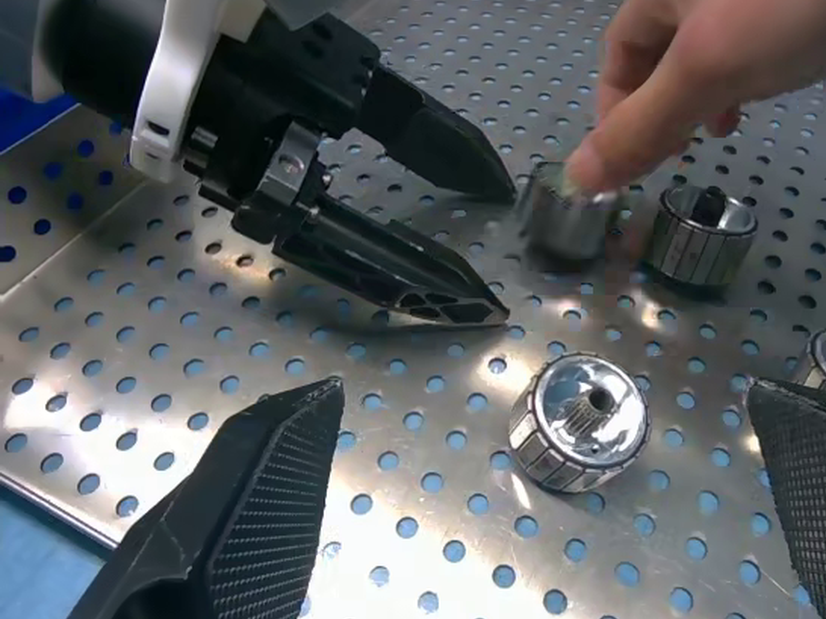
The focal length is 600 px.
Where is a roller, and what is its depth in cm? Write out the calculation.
Pixel: (578, 423)
Endpoints: (528, 473), (627, 375)
Apparent size = sqrt((627 - 528)^2 + (473 - 375)^2) = 139 px
True size: about 4.0 cm
Distance = focal length * true size / apparent size = 600 * 4.0 / 139 = 17.3 cm
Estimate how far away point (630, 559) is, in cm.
16.7
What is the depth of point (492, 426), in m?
0.19
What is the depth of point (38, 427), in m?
0.18
